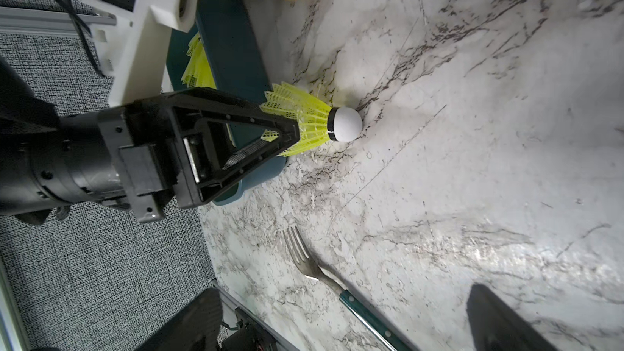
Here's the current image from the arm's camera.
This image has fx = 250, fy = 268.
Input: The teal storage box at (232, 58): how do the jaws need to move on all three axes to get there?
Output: left: 12.0 cm; up: 5.8 cm; forward: 22.4 cm
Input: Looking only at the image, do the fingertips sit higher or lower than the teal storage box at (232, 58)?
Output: lower
